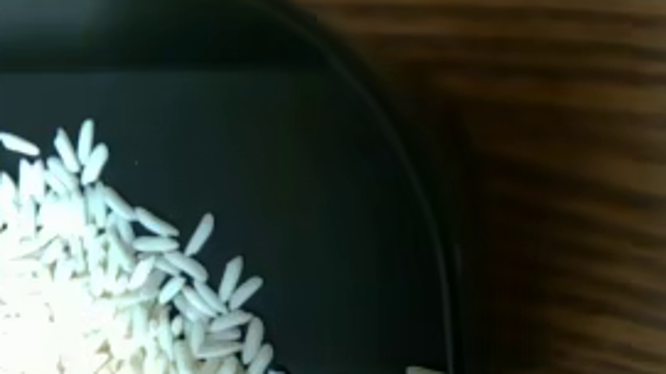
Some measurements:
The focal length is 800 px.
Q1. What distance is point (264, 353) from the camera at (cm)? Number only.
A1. 11.1

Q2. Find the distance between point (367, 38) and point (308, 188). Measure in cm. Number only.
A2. 2.1

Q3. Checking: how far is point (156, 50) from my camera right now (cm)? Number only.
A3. 11.3

